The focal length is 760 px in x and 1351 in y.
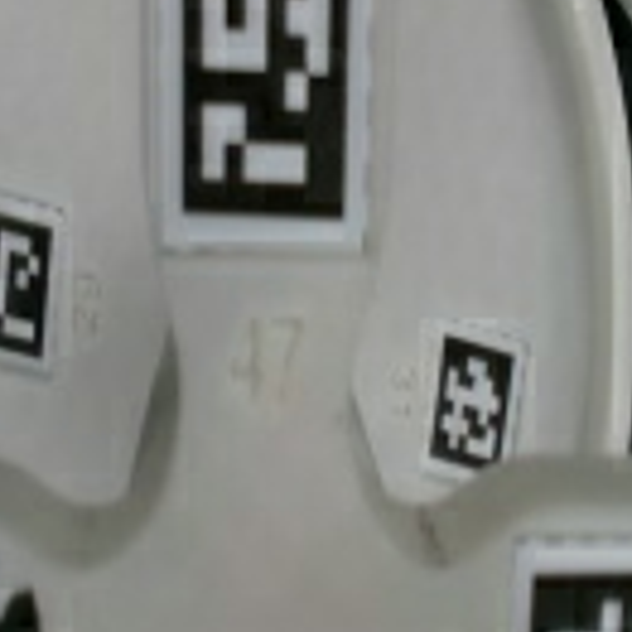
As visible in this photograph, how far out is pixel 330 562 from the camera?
97 millimetres

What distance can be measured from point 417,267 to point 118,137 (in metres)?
0.08

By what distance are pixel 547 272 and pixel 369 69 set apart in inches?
5.12

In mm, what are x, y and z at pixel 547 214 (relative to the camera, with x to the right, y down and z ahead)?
(62, -15, 203)

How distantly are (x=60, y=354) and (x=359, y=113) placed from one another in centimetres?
13.0

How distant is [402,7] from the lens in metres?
0.19

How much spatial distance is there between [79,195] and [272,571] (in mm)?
116

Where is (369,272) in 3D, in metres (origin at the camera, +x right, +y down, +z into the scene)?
(0.006, -0.003, 0.092)

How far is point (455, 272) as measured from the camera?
204 mm

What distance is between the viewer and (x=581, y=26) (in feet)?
0.61

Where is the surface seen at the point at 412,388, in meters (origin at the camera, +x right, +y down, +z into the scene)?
(0.026, 0.011, 0.207)

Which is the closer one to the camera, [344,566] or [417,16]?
[344,566]

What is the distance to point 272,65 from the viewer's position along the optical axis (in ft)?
0.29

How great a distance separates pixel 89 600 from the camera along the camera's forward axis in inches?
3.70

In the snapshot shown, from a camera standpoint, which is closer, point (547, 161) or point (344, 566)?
point (344, 566)

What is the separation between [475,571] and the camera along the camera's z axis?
3.85 inches

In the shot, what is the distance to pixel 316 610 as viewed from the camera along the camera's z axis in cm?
9.7

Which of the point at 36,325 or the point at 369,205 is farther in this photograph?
the point at 36,325

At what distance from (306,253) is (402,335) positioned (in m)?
0.12

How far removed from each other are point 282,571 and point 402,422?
116mm

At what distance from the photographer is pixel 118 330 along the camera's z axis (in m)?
0.20
